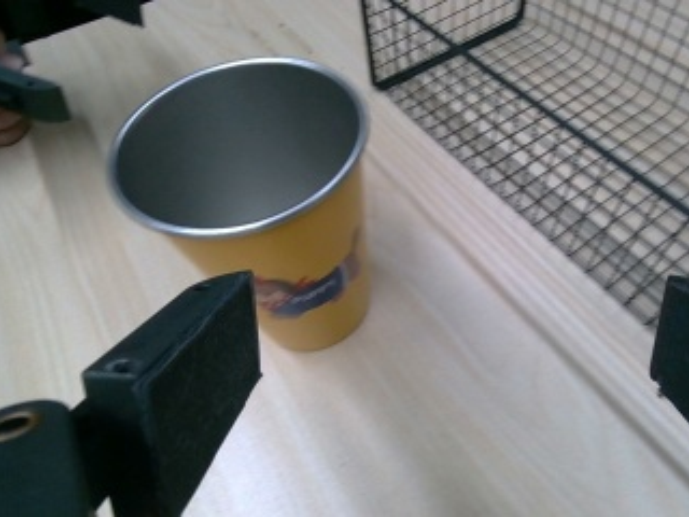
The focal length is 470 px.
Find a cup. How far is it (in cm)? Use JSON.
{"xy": [235, 166], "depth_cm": 20.5}
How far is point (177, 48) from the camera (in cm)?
38.8
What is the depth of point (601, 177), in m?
0.28
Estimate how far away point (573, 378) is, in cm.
21.7
